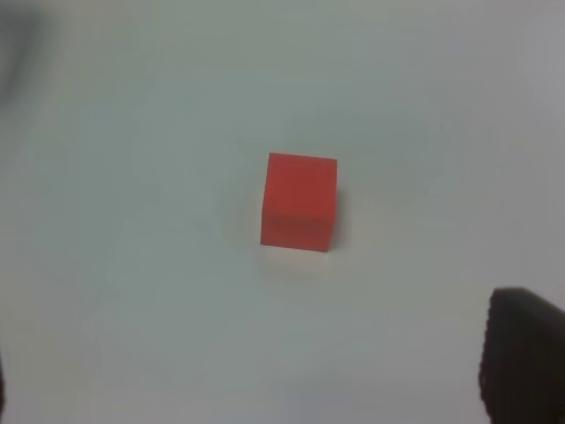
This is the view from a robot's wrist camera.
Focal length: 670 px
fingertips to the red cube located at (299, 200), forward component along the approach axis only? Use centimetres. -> 23.5 centimetres.
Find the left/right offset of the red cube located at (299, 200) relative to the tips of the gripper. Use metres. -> 0.053 metres right.
